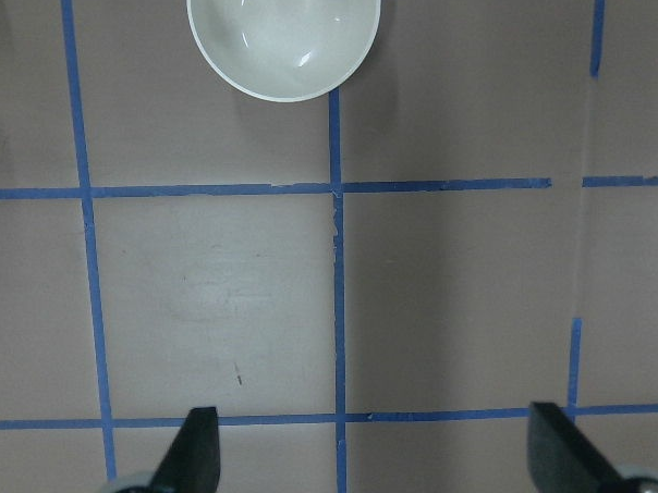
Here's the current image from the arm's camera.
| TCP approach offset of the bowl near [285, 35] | 32.5 cm. |
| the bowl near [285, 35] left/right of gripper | Left. |
